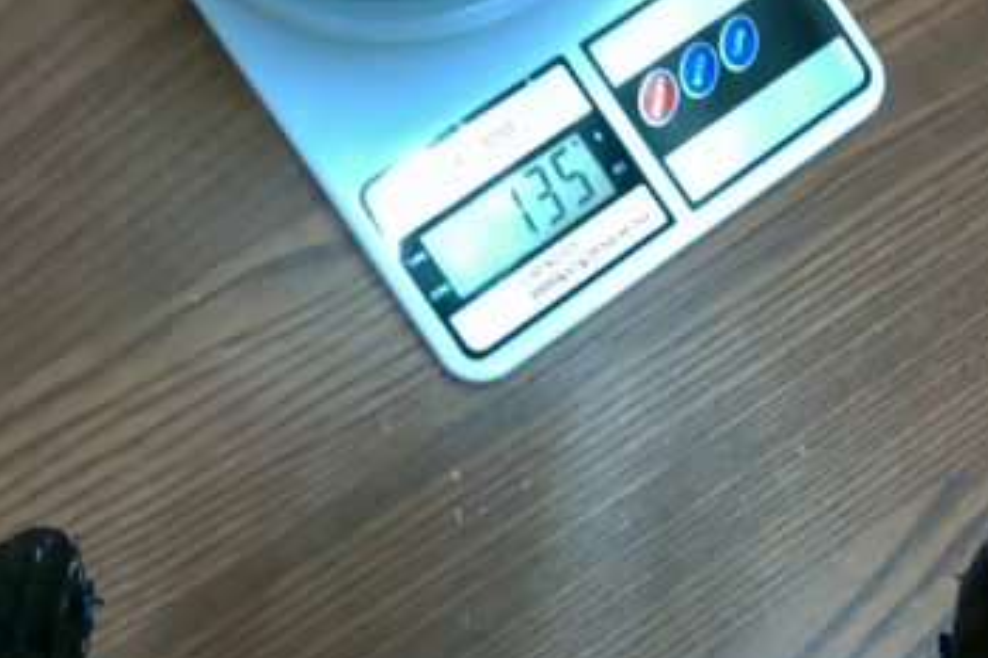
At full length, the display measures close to 5.1 centimeters.
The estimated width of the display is 2.0 centimeters.
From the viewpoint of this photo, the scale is 24.9 centimeters away.
